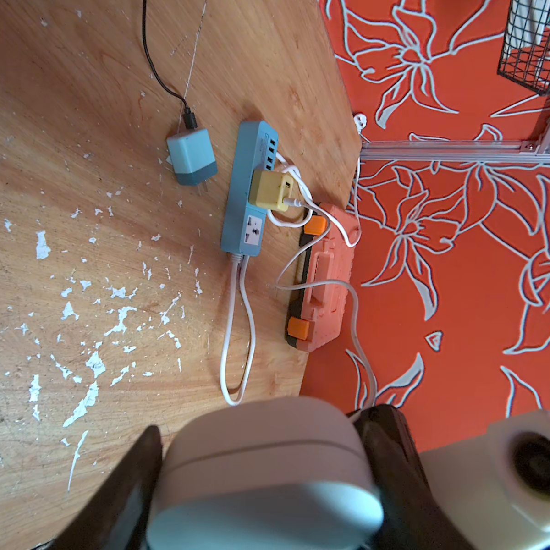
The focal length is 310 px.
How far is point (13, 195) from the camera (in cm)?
20.8
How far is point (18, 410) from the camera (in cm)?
23.2
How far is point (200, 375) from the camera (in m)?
0.409
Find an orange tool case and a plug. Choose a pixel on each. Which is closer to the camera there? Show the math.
Orange tool case: at (317, 304), depth ≈ 59.8 cm
Plug: at (272, 184), depth ≈ 36.7 cm
Depths: 36.7 < 59.8
Closer: plug
